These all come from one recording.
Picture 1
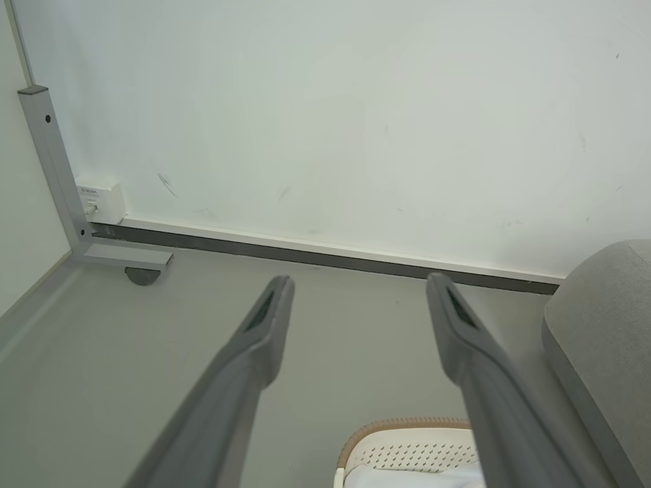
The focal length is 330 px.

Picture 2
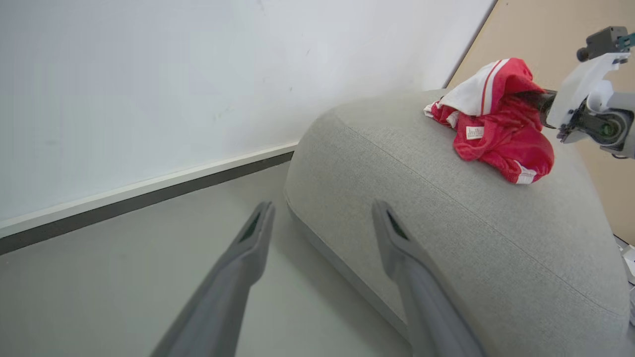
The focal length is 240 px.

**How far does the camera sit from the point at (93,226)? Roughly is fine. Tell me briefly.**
About 47 centimetres.

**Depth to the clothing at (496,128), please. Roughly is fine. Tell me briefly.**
I'd say 36 centimetres.

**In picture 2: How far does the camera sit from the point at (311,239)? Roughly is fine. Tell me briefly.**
52 centimetres or so.

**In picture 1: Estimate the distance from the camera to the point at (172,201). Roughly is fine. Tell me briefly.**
Somewhere near 81 centimetres.

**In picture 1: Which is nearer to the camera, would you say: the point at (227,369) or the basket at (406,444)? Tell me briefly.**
It's the point at (227,369).

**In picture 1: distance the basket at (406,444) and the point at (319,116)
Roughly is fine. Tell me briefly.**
They're about 60 centimetres apart.

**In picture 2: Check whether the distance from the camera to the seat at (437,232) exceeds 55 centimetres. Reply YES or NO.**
NO

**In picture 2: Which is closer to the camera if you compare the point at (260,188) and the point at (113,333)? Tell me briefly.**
That's the point at (113,333).

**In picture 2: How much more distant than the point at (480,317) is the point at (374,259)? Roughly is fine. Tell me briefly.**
About 9 centimetres further away.

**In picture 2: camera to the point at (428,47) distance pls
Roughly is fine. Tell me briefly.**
102 centimetres from the camera.

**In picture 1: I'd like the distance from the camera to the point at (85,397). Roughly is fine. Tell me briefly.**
53 centimetres or so.

